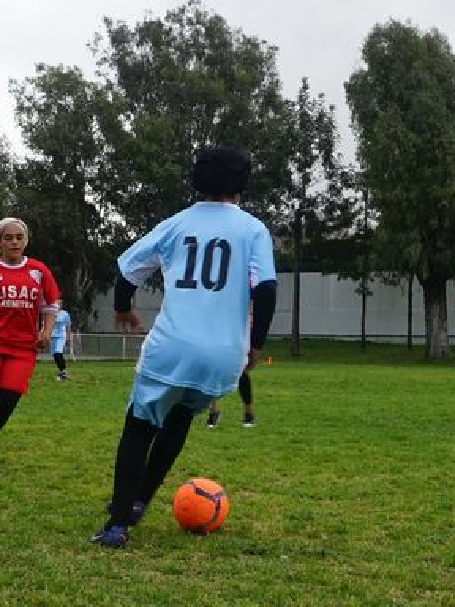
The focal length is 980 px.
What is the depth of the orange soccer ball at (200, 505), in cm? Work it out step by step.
Opposite edges: (172, 505), (229, 505)
Physical span ≈ 30.9 cm
Span in the image = 229 - 172 = 57 px
Distance from the camera = focal length × physical span / span in the image = 980 × 30.9 / 57 = 531.3 cm
